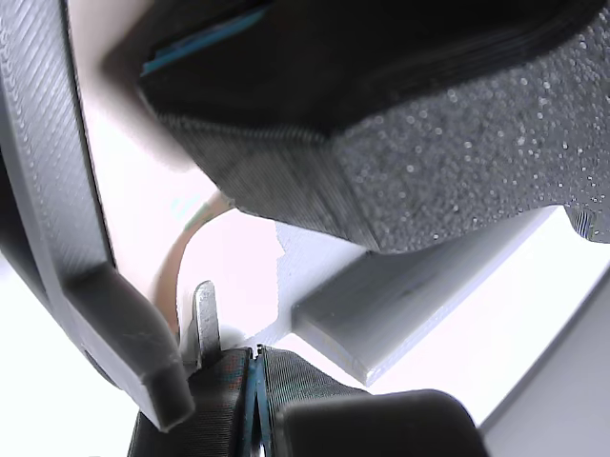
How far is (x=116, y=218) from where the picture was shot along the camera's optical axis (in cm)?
8.5

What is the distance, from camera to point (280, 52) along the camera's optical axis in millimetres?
60

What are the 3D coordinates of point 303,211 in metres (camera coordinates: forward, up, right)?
(0.076, 0.004, -0.001)

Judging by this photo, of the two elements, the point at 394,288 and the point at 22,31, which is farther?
the point at 394,288

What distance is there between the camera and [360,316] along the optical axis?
131mm

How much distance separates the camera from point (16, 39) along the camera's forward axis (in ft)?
0.200

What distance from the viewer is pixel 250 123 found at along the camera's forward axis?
0.203 feet

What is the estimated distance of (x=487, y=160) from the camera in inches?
2.58

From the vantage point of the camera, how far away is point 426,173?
0.213 ft

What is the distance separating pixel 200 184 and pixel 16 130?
0.033m

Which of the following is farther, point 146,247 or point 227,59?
point 146,247

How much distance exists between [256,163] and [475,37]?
2.7cm

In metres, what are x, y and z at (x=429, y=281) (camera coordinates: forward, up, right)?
(0.140, -0.008, 0.024)

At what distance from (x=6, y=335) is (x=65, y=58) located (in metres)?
0.049

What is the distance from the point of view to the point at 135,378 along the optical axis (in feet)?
0.247

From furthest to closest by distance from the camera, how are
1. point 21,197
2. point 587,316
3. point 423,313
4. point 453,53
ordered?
1. point 587,316
2. point 423,313
3. point 21,197
4. point 453,53

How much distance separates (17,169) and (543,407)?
2.488 feet
